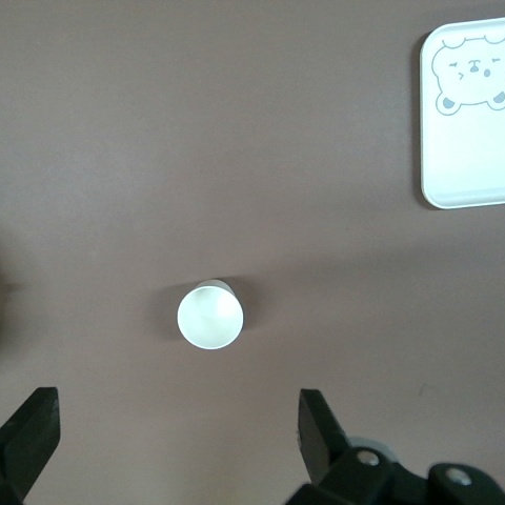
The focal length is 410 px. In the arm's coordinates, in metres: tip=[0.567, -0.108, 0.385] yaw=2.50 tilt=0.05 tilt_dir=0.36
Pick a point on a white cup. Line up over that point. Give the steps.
White cup: at (208, 312)
Going straight down, the gripper lands at: (205, 264)
Error right in the picture ≈ 0.005 m
Error up in the picture ≈ -0.054 m
Picture right, in the arm's axes = (cos(yaw), sin(yaw)) = (cos(2.50), sin(2.50)) = (-0.801, 0.598)
Picture up, in the arm's axes = (-sin(yaw), cos(yaw)) = (-0.598, -0.801)
Move = error right × picture right + error up × picture up = 0.005 × (-0.801, 0.598) + (-0.054) × (-0.598, -0.801) = (0.028, 0.046) m
New position = tip + move = (0.567, -0.108) + (0.028, 0.046) = (0.595, -0.062) m
Length of the move = √(0.028² + 0.046²) = 0.054 m
Already lined up (within 0.02 m)? 0.054 ≥ 0.02, so no
